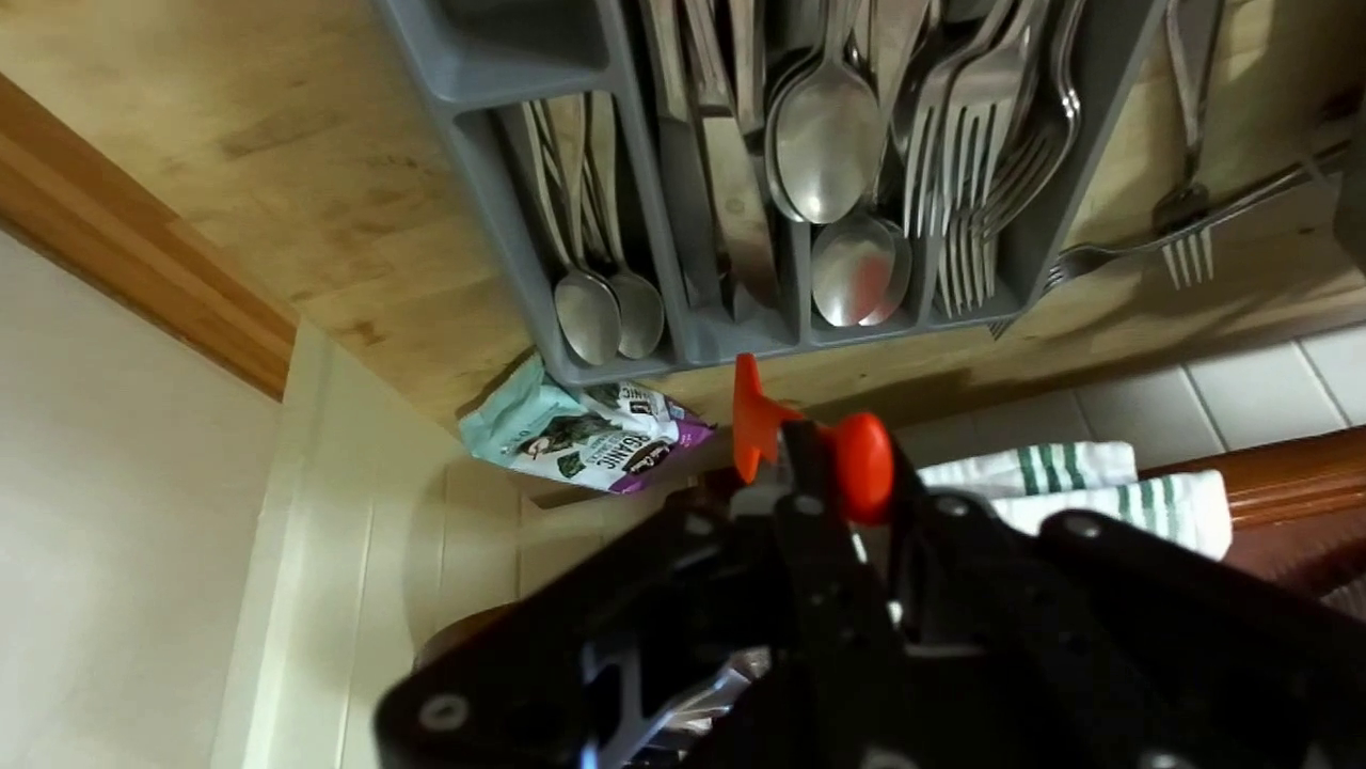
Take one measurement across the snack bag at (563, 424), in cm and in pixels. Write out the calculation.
Actual size ≈ 13.1 cm
Edges: (483, 400), (677, 460)
Apparent size = √((677 - 483)² + (460 - 400)²) = 203 px
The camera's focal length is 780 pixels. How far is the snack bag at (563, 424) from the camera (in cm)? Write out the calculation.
Distance from the camera = focal length × actual size / apparent size = 780 × 13.1 / 203 = 50.3 cm
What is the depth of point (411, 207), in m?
0.36
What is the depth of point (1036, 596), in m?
0.10
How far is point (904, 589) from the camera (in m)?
0.13
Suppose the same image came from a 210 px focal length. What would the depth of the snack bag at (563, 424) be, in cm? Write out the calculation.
Distance from the camera = focal length × actual size / apparent size = 210 × 13.1 / 203 = 13.6 cm
